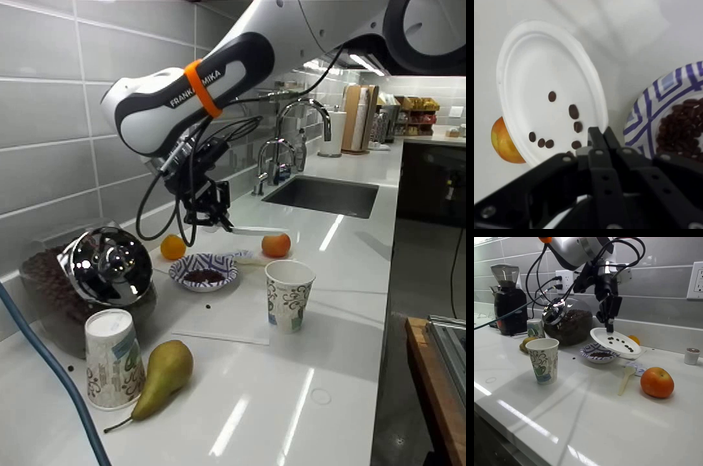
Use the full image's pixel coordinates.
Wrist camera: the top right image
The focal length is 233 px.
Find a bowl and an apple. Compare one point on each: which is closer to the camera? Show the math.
Bowl: pixel (666, 86), depth ~ 22.5 cm
Apple: pixel (505, 143), depth ~ 31.2 cm
Depths: 22.5 < 31.2
Closer to the camera: bowl
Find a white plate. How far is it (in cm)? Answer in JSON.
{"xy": [544, 73], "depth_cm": 20.6}
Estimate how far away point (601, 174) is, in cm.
10.0
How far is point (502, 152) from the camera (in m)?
0.32
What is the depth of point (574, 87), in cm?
18.9
